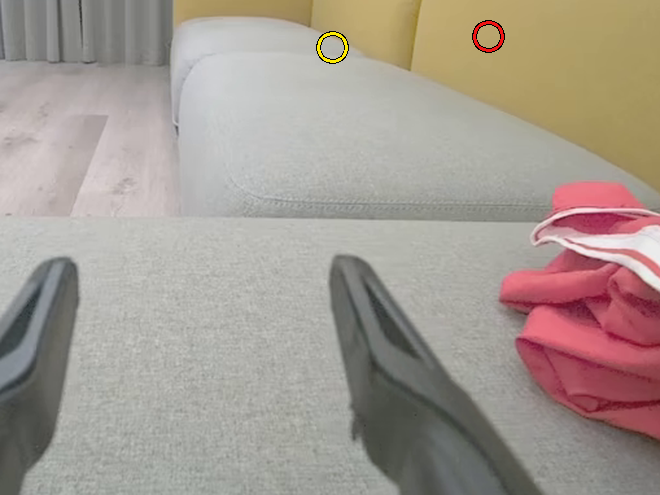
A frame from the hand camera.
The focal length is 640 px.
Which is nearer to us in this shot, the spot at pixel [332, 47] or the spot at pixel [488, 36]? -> the spot at pixel [488, 36]
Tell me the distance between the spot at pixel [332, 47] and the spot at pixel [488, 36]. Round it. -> 0.67 m
